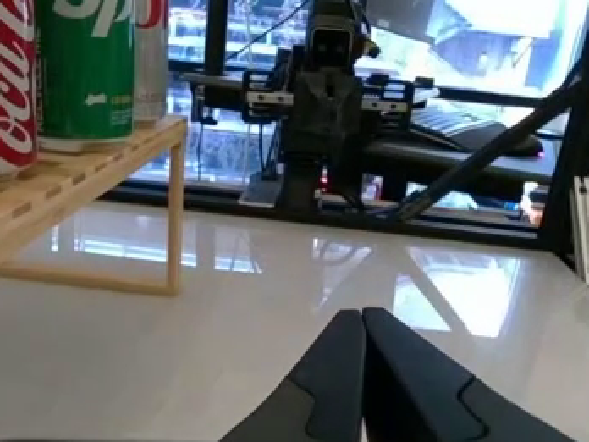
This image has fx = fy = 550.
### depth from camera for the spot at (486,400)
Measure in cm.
6.7 cm

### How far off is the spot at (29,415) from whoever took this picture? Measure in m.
0.346 m

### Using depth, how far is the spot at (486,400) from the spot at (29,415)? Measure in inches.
14.0 in

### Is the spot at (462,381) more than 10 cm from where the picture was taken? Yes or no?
no

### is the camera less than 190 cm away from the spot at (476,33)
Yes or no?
no

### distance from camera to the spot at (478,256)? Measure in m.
0.713 m

